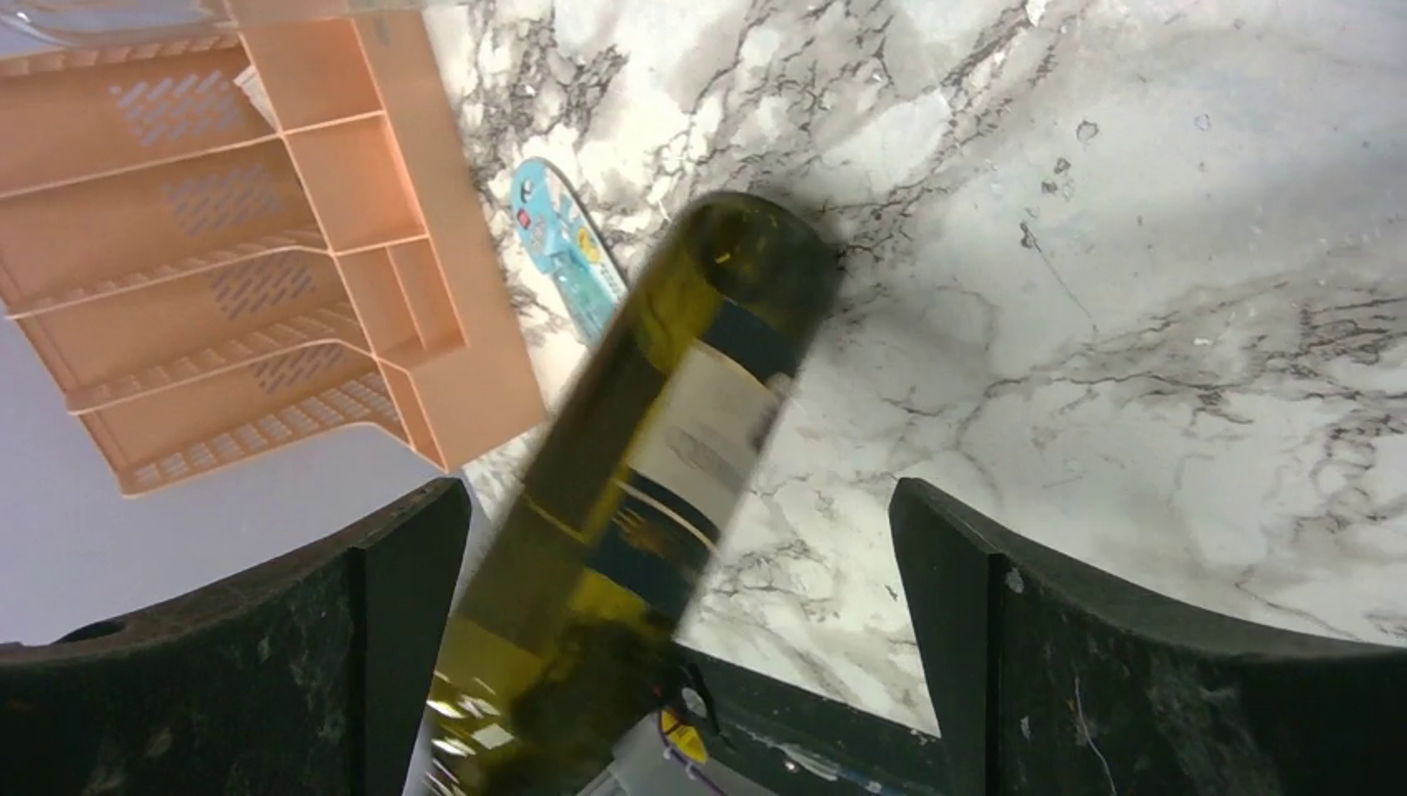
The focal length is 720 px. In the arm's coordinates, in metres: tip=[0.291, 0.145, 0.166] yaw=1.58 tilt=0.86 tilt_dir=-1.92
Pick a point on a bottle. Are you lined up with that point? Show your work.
Bottle: pixel (564, 621)
Where the gripper would land, going straight down: (1036, 279)
Gap right in the picture ≈ -0.046 m
Gap up in the picture ≈ -0.073 m
Picture right, in the arm's axes = (cos(yaw), sin(yaw)) = (cos(1.58), sin(1.58)) = (-0.009, 1.000)
Picture up, in the arm's axes = (-sin(yaw), cos(yaw)) = (-1.000, -0.009)
Move = gap right * picture right + gap up * picture up = -0.046 * (-0.009, 1.000) + (-0.073) * (-1.000, -0.009) = (0.073, -0.045) m
Target = tip + move = (0.291, 0.145) + (0.073, -0.045) = (0.364, 0.100) m
Length of the move = sqrt(0.073^2 + (-0.045)^2) = 0.086 m
Lined up (within 0.02 m)? 0.086 >= 0.02, so no
